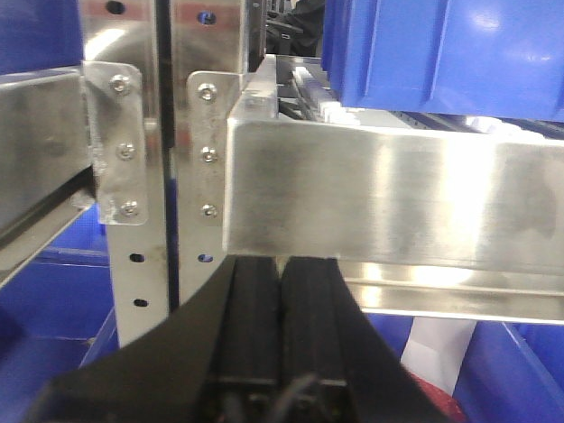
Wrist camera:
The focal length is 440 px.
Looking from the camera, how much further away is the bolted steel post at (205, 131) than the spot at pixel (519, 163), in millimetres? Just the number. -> 107
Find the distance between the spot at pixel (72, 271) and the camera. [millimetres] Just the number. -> 788
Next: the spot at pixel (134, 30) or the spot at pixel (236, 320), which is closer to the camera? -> spot at pixel (236, 320)
